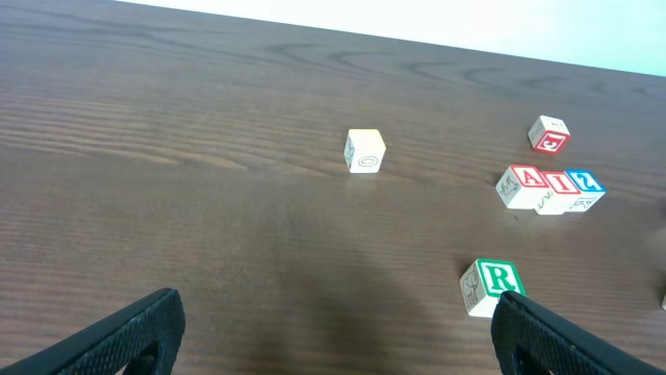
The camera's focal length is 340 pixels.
* **the red-and-white block near (560, 197) left/right of gripper:** right
* **the cube near (548, 135) distance along gripper axis:** 30.6 cm
* **the cube near (548, 135) left-right relation to gripper:** right
